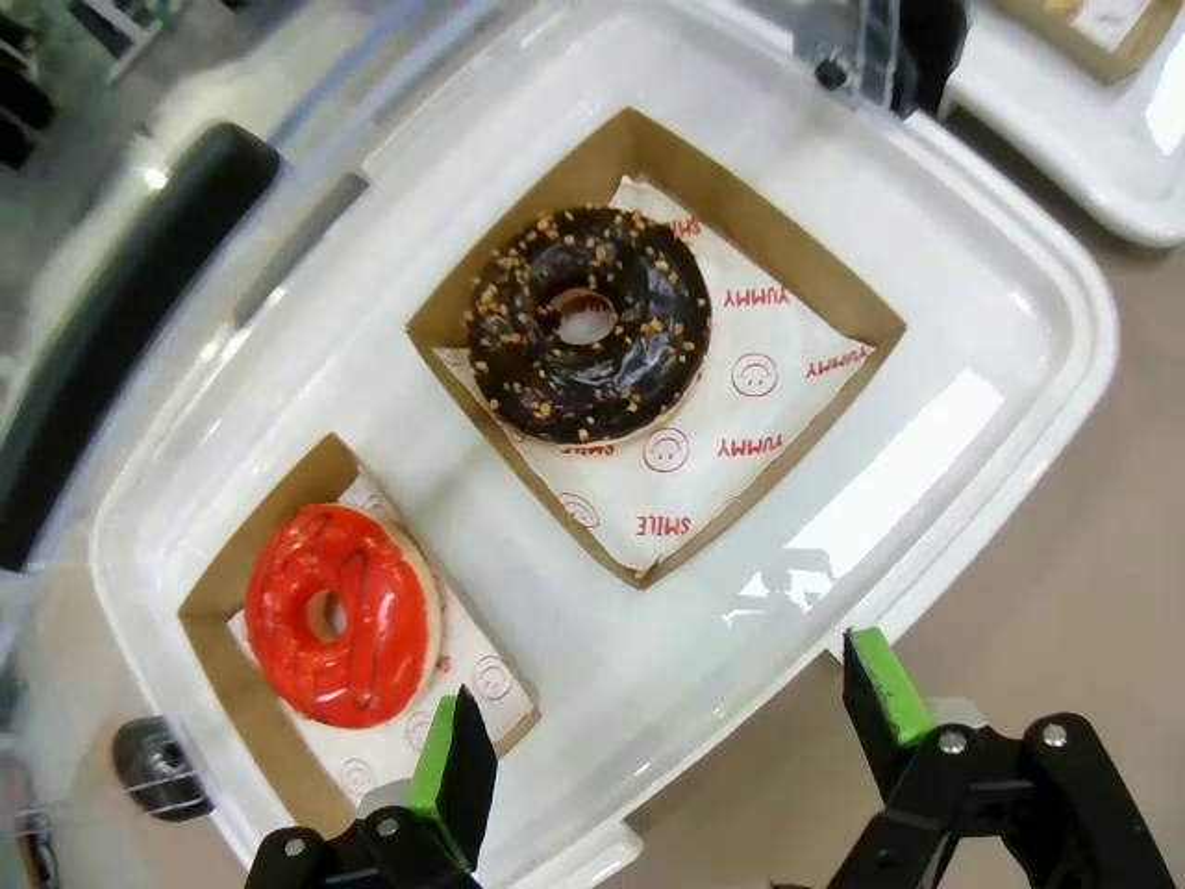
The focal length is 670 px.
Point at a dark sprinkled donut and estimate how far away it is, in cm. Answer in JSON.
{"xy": [565, 393], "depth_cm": 23.2}
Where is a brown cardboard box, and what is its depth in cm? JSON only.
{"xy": [632, 143], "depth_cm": 25.5}
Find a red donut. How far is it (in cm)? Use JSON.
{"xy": [356, 680], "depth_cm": 23.9}
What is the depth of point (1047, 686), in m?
0.21
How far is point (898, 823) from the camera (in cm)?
7.6
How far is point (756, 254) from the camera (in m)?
0.25
